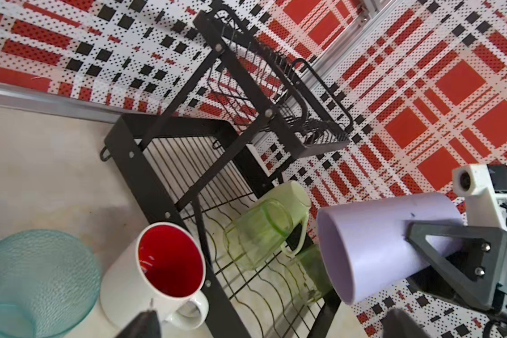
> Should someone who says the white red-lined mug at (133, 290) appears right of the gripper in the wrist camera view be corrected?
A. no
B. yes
B
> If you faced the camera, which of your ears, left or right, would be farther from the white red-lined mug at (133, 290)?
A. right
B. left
B
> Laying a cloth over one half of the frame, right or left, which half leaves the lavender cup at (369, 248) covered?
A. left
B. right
B
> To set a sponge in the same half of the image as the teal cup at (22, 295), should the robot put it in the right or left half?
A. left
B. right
A
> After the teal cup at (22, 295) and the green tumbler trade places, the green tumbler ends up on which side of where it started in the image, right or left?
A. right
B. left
B
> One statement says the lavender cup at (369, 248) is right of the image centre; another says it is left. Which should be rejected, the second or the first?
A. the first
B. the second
B
